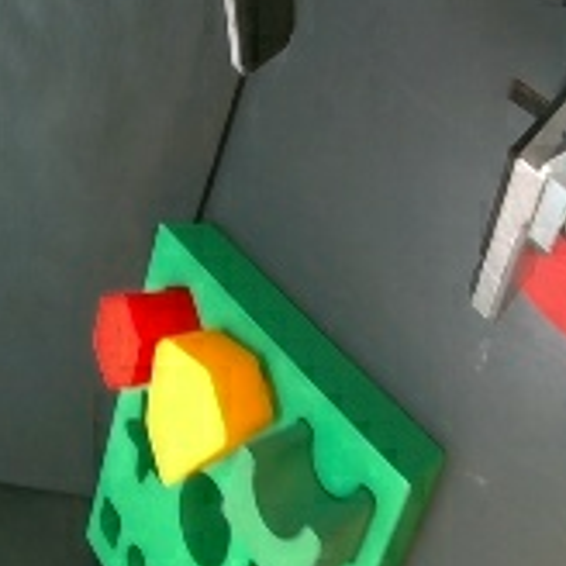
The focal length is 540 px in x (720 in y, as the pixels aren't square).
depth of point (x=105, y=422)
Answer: 510 millimeters
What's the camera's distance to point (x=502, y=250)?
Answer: 118 millimeters
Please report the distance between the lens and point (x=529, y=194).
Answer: 105 millimeters
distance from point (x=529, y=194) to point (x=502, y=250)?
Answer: 15 millimeters
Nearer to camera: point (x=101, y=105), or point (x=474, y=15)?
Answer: point (x=474, y=15)
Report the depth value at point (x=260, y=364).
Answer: 347 millimeters
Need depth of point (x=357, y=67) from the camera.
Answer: 348 millimeters
